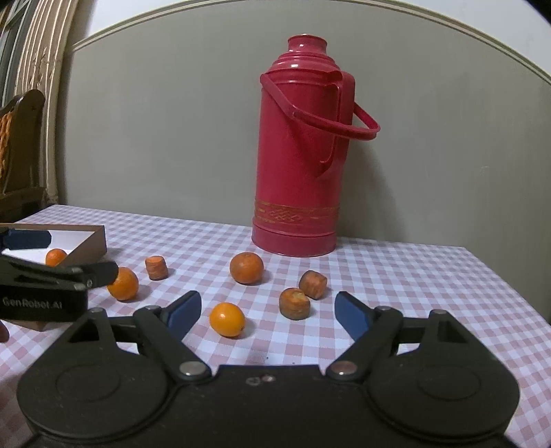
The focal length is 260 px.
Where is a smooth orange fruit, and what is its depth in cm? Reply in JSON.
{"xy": [226, 318], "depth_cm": 21.6}
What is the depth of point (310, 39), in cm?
33.5
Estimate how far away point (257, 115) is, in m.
0.501
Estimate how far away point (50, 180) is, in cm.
60.9
